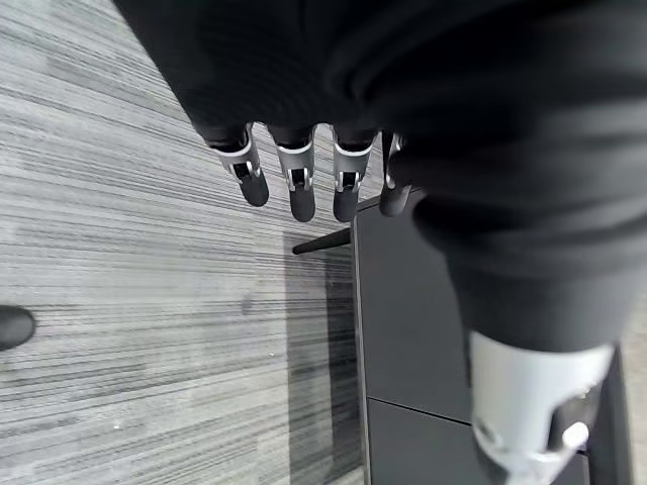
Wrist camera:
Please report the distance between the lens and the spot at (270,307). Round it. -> 0.71 metres
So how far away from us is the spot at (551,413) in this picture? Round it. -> 0.07 metres
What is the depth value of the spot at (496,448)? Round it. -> 0.09 metres
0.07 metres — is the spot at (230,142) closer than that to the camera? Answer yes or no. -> No
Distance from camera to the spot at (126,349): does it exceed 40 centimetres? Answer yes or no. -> Yes
